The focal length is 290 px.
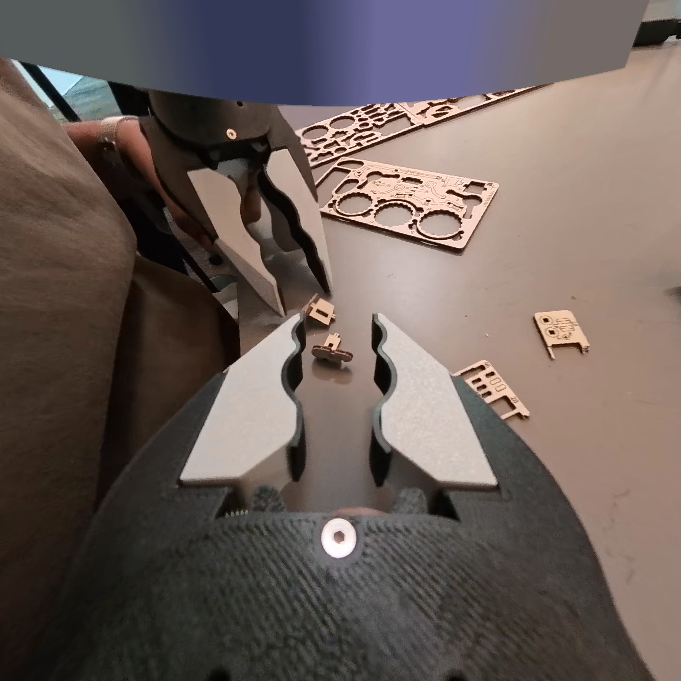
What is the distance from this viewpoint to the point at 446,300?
20.3 centimetres

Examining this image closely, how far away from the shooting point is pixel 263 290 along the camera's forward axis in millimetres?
194

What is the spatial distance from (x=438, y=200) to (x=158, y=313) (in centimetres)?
24.5

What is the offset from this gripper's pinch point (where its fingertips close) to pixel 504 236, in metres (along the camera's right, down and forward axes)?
(0.129, -0.068, 0.072)

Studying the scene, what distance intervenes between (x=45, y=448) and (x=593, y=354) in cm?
26.9

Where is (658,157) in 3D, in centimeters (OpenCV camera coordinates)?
(27.1, -15.6, 24.4)

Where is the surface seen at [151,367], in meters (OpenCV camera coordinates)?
(-0.117, 0.017, 0.177)

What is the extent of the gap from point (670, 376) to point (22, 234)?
1.072ft

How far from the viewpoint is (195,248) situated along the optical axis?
1.418m

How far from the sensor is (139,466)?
0.065 meters

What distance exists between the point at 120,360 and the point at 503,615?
19.8cm

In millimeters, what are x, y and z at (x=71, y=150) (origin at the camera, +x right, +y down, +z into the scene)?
(-165, -116, 176)

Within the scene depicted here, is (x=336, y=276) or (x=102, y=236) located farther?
(x=336, y=276)

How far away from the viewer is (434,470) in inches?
2.55

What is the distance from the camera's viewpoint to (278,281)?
0.237 meters

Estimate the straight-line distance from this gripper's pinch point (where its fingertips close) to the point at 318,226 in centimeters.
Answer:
9.1

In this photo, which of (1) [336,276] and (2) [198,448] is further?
(1) [336,276]

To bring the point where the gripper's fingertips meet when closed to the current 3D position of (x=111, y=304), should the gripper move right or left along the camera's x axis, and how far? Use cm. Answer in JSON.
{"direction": "left", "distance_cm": 12.4}

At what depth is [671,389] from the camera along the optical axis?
15.2 centimetres

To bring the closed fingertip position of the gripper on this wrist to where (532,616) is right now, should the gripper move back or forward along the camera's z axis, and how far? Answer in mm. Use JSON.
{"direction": "back", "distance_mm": 111}

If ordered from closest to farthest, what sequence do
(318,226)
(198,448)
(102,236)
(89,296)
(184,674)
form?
(184,674) → (198,448) → (89,296) → (102,236) → (318,226)

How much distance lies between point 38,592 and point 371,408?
0.152 metres

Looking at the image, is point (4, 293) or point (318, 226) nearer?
point (4, 293)

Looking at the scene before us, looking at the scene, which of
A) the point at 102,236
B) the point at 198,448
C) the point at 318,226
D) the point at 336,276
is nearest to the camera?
the point at 198,448

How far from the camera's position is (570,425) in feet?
0.494

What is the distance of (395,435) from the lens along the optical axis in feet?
0.239

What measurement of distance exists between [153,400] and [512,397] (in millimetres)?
207
